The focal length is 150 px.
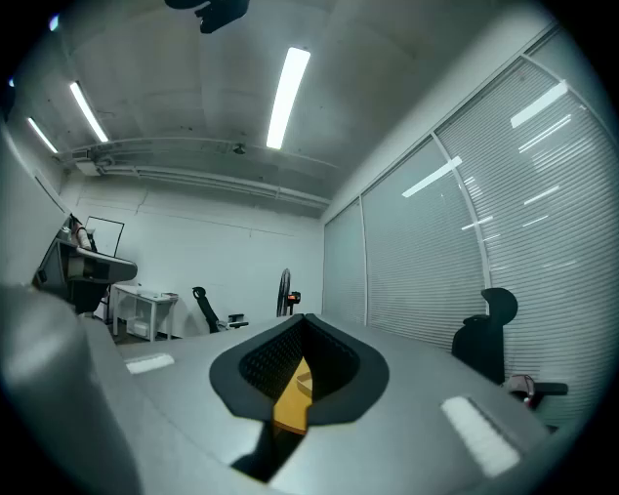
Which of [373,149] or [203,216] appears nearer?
[373,149]

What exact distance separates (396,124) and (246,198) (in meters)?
2.53

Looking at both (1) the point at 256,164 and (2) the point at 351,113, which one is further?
(1) the point at 256,164

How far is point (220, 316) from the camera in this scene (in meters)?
1.94

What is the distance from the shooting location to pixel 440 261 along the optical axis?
2.577ft

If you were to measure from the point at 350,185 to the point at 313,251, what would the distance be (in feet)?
4.25

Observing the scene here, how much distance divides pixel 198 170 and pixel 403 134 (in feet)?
10.21

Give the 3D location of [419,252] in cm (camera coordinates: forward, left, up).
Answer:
(95.2, -81.5, -3.8)

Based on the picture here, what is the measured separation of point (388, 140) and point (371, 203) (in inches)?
28.82

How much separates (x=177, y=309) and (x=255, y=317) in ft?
4.12

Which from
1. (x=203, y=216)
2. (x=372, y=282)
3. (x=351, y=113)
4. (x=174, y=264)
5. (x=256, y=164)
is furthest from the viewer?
(x=256, y=164)

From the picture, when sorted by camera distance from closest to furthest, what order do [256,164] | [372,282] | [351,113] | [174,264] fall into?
[372,282] → [351,113] → [174,264] → [256,164]

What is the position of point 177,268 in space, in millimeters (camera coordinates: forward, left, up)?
(1876, 2095, -331)

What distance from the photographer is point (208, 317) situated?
147.0 centimetres

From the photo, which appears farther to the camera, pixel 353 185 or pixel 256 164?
pixel 256 164

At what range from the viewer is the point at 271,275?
2.35 m

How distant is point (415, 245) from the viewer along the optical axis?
3.245ft

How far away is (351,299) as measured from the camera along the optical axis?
163.0 centimetres

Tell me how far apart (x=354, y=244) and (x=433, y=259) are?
0.94 metres

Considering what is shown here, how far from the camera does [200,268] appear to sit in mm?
2017

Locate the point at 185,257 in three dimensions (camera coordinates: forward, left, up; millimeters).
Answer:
(1963, 1974, -161)

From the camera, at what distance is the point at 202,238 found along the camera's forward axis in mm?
2121

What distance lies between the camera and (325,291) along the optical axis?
225.7cm
